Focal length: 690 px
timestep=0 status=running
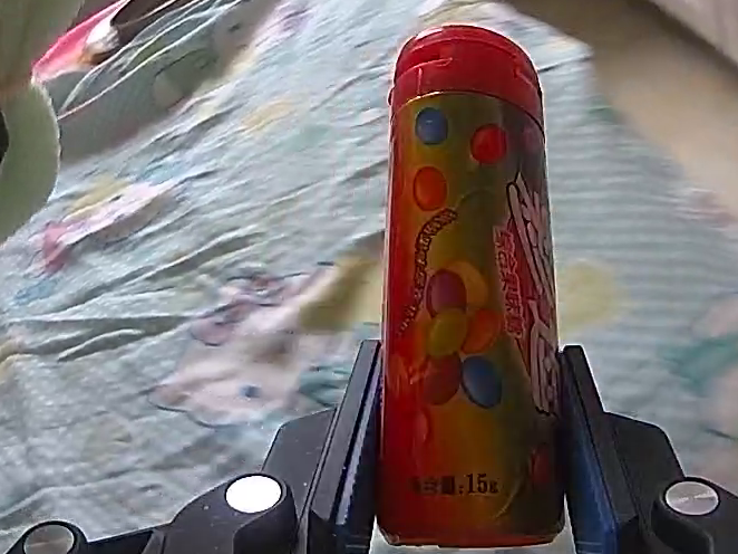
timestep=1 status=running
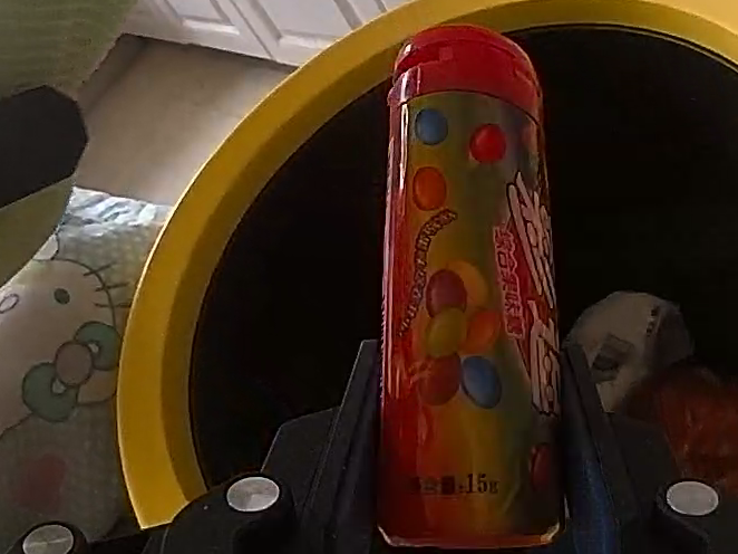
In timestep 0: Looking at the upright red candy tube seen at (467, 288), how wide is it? ~2.7 cm
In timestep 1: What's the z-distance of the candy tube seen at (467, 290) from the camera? ~10.3 cm
